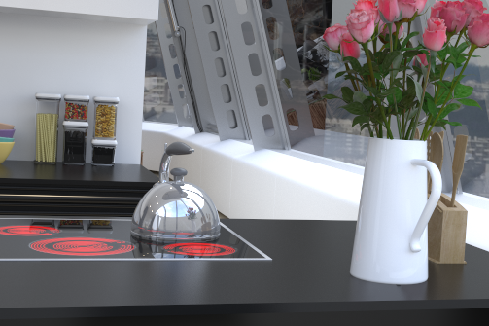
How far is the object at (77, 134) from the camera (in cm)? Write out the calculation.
Endpoints: (36, 129), (116, 129)
Real size ~ 36.3 cm
Apparent size = 116 - 36 = 80 px
Focal length ~ 860 px
Depth = focal length * real size / apparent size = 860 * 36.3 / 80 = 390.2 cm
